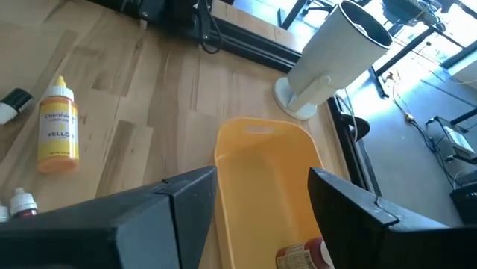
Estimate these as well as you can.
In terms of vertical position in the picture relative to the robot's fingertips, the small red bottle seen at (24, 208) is further down.
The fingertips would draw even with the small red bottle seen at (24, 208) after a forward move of 81 mm.
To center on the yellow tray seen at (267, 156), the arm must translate right.
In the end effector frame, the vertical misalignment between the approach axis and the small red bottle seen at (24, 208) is 81 mm down.
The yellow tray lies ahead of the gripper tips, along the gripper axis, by 249 mm.
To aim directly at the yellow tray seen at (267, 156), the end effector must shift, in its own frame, down.
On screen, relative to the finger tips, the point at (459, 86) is higher.
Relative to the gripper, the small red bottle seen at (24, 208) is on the left.
